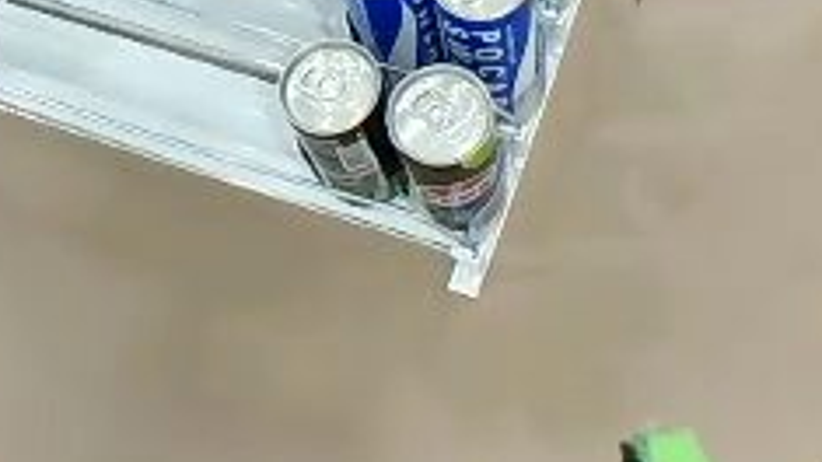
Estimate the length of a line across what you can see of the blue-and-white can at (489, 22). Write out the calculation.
Actual span ≈ 4.7 cm
Opposite edges: (441, 26), (535, 19)
Span in pixels = √((535 − 441)² + (26 − 19)²) = 94 px
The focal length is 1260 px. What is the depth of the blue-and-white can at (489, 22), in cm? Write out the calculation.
Depth = focal length × actual span / span in pixels = 1260 × 4.7 / 94 = 63.0 cm
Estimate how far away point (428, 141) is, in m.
0.593
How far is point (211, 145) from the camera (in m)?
0.747
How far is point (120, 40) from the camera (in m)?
0.791
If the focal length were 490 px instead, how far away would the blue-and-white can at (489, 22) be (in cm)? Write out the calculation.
Depth = focal length × actual span / span in pixels = 490 × 4.7 / 94 = 24.5 cm
